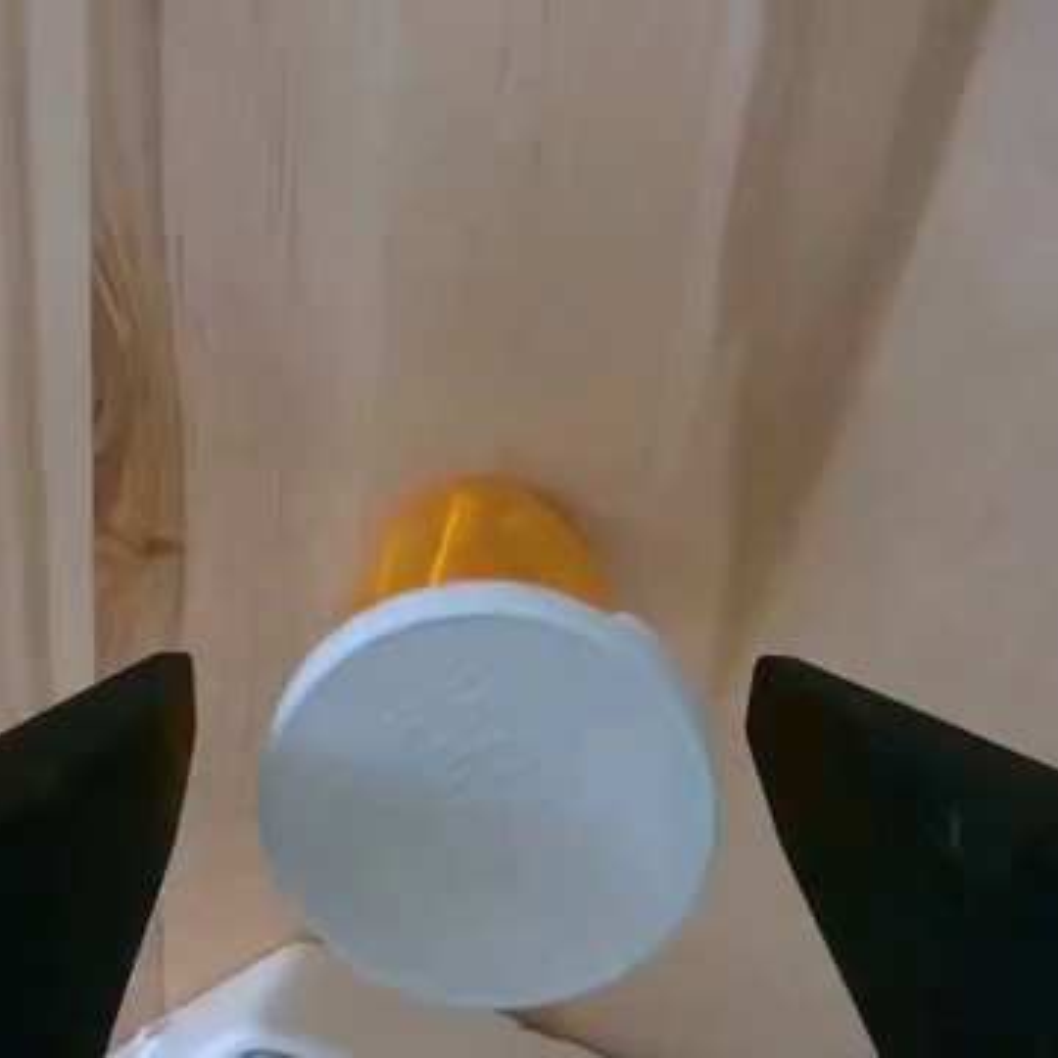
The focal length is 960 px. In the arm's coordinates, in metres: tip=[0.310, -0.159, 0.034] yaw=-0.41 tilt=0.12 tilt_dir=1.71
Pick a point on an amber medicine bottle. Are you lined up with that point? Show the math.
Amber medicine bottle: at (486, 771)
Spot straight below the gripper: (494, 702)
Offset right in the picture ~ -0.001 m
Offset up in the picture ~ 0.002 m
Picture right, in the arm's axes = (cos(yaw), sin(yaw)) = (cos(-0.41), sin(-0.41)) = (0.917, -0.399)
Picture up, in the arm's axes = (-sin(yaw), cos(yaw)) = (0.399, 0.917)
Move = offset right * picture right + offset up * picture up = -0.001 * (0.917, -0.399) + 0.002 * (0.399, 0.917) = (0.000, 0.002) m
New position = tip + move = (0.310, -0.159) + (0.000, 0.002) = (0.310, -0.157) m
Distance to move = sqrt(0.000**2 + 0.002**2) = 0.002 m
Lined up (within 0.02 m)? 0.002 < 0.02, so yes
